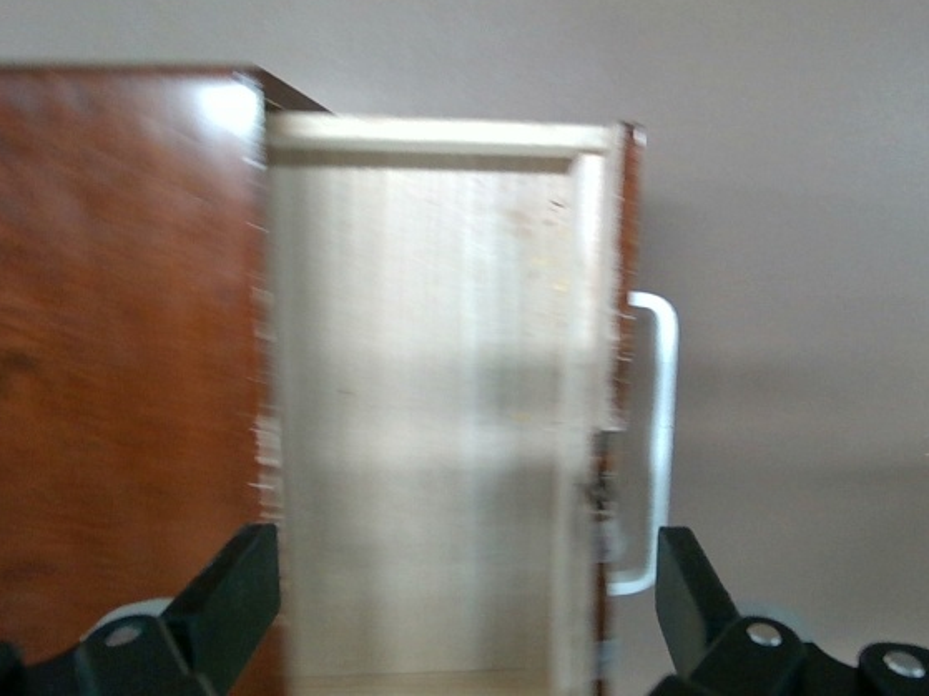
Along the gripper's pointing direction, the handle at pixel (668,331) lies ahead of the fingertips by 20 cm.
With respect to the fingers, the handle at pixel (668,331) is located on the right.
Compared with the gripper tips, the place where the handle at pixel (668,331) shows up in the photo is higher.
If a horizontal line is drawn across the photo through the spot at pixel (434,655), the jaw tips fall above it.
